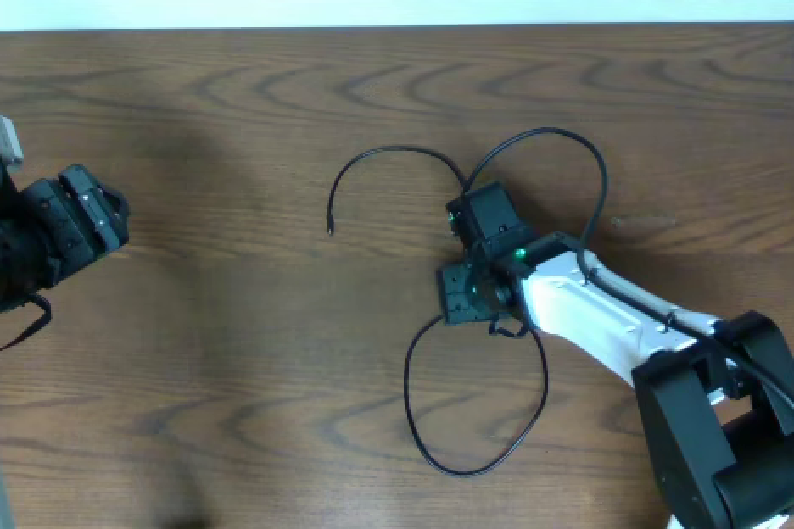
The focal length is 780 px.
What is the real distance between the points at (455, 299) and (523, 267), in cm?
19.0
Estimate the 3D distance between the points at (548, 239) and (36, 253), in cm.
42.3
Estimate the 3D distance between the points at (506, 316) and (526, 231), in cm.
14.5
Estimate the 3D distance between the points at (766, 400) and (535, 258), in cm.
22.1
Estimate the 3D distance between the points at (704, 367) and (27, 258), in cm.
45.5
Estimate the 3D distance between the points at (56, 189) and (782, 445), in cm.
50.7
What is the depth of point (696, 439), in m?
0.469
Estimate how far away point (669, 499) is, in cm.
52.1
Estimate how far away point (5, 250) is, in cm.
50.3
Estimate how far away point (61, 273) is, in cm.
56.1
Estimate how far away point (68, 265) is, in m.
0.558
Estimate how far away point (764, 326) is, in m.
0.481
